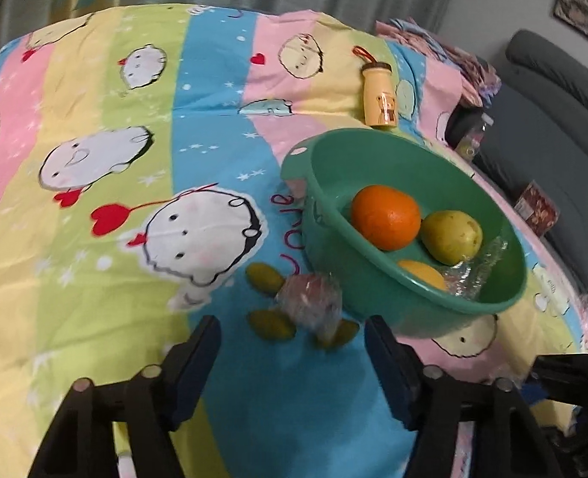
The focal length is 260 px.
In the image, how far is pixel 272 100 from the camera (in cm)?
42.9

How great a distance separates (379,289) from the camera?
0.13m

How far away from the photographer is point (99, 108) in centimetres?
29.5

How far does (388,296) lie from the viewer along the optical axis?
132 millimetres

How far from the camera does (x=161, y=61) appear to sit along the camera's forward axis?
0.31 metres

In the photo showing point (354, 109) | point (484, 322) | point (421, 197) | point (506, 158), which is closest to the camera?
point (484, 322)

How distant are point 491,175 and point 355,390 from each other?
782 mm

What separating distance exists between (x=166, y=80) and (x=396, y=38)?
63.2 cm

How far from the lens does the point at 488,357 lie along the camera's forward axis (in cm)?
16.7

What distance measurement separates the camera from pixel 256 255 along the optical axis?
0.652ft

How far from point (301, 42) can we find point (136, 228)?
0.42 m

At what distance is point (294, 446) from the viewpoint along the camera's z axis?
11.2cm

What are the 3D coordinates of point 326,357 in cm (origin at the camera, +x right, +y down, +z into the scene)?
(2.1, 7.5, 15.5)

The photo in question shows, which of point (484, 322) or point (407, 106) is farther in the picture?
point (407, 106)

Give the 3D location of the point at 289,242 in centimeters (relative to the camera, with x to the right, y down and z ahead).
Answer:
(-0.4, 0.3, 21.7)

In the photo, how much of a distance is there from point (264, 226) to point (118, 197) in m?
0.15

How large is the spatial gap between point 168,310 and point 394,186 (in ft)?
0.82

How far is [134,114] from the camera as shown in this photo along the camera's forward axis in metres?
0.33

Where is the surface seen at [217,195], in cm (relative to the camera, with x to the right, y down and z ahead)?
(-7.2, -4.1, 23.8)

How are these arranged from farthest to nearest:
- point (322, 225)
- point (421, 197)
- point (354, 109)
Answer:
point (354, 109), point (421, 197), point (322, 225)

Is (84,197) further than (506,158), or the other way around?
(506,158)

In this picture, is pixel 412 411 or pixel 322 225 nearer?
pixel 412 411

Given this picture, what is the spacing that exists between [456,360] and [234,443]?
0.570ft
